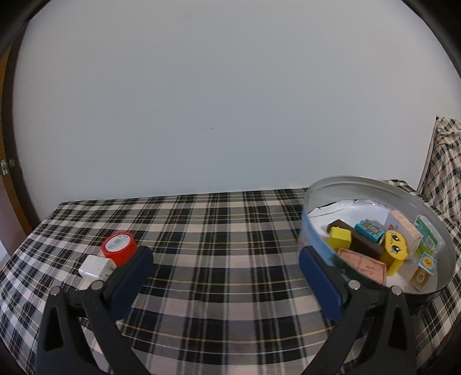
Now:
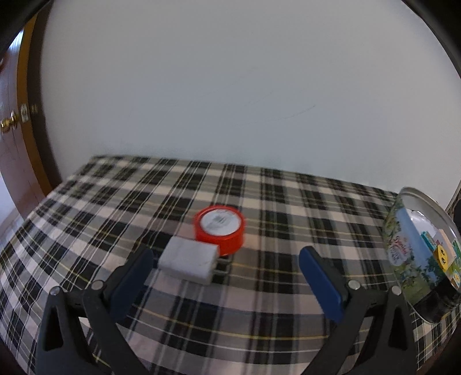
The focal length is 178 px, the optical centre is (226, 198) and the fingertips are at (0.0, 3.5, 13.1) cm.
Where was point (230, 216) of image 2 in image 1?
[125, 238]
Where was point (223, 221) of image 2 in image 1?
[119, 242]
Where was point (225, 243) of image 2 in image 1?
[116, 257]
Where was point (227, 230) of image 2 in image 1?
[118, 247]
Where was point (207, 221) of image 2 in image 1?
[109, 243]
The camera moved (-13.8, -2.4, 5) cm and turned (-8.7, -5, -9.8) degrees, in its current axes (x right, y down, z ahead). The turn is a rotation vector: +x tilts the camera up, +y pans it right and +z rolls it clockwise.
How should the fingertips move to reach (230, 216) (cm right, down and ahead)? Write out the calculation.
In image 1: (125, 238)
Lens distortion: too large to triangulate
Depth: about 18.5 cm
Right of the camera = (x - centre x) * depth / focal length = (230 - 226) * 18.5 / 178 = 0.4 cm
Down from the camera = (y - centre y) * depth / focal length = (216 - 198) * 18.5 / 178 = 1.9 cm
Offset = (right, down, depth) - fingertips = (0.4, 1.9, 18.5) - (0.0, 3.5, 13.1) = (0.4, -1.6, 5.4) cm
Between the fingers? no
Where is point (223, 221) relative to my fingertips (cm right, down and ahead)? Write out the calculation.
In image 1: (119, 242)
Lens distortion: too large to triangulate
Depth: about 17.9 cm
Right of the camera = (x - centre x) * depth / focal length = (223 - 226) * 17.9 / 178 = -0.3 cm
Down from the camera = (y - centre y) * depth / focal length = (221 - 198) * 17.9 / 178 = 2.3 cm
Offset = (right, down, depth) - fingertips = (-0.3, 2.3, 17.9) - (0.0, 3.5, 13.1) = (-0.3, -1.2, 4.8) cm
Between the fingers? no
